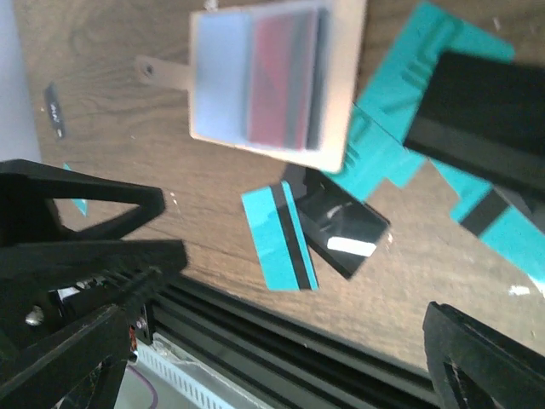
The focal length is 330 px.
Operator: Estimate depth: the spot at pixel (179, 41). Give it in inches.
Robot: approximately 11.8 in
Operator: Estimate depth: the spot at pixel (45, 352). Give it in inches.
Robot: approximately 2.6 in
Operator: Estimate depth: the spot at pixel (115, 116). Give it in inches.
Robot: approximately 15.9 in
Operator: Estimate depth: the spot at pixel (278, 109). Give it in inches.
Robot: approximately 9.1 in
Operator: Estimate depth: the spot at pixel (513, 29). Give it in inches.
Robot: approximately 5.9 in
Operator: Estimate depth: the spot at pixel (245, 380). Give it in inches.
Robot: approximately 13.2 in
